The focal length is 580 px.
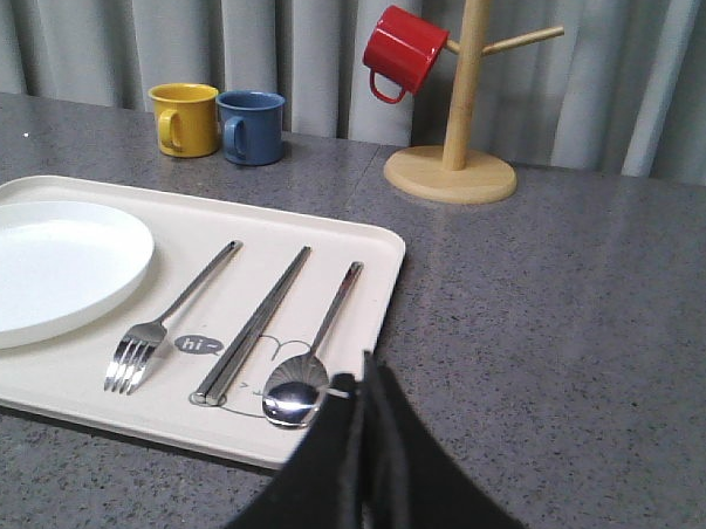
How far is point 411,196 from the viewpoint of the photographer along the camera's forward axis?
0.601m

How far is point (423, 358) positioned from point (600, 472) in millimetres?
120

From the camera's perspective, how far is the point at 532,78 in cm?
67.8

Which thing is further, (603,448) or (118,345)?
(118,345)

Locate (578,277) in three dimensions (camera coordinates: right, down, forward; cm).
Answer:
(18.7, 1.1, 48.0)

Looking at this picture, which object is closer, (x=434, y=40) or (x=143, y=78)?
(x=434, y=40)

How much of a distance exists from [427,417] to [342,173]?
0.365 m

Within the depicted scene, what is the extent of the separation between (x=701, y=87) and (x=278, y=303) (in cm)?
54.6

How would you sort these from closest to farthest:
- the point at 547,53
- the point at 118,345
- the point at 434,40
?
the point at 118,345, the point at 434,40, the point at 547,53

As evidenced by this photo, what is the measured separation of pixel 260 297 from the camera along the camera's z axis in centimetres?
42.4

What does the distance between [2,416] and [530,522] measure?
0.281m

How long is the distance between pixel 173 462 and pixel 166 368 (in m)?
0.072

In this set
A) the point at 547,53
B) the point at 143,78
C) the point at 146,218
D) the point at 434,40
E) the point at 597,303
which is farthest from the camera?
the point at 143,78

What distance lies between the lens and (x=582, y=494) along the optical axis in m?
0.297

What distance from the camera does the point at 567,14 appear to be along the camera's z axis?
0.630m

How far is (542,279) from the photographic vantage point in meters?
0.475

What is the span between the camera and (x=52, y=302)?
39.7 cm

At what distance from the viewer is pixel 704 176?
685 mm

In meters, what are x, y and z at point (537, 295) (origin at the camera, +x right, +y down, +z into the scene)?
(0.145, 0.024, 0.454)

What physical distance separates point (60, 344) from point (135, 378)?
0.209ft

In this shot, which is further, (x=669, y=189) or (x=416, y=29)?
(x=669, y=189)

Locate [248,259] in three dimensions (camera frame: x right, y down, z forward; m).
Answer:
(-0.085, -0.004, 0.468)

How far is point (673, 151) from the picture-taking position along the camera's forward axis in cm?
68.2
